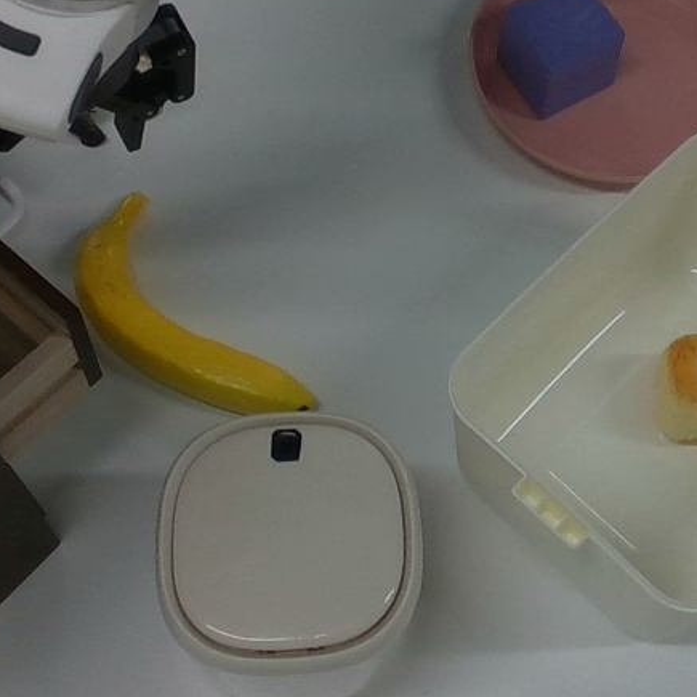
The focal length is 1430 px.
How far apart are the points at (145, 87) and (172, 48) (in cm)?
5.1
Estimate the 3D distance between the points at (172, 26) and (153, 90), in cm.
5.2
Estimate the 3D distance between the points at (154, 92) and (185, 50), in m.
0.05
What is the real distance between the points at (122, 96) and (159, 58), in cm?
2.8
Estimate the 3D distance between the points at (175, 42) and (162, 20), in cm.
1.5
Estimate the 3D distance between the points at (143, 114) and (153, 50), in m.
0.05
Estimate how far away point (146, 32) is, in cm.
73.2
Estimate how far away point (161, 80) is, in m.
0.78
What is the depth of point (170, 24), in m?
0.73
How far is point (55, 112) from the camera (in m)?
0.60
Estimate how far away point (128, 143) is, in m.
0.81
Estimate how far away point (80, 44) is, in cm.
60.1
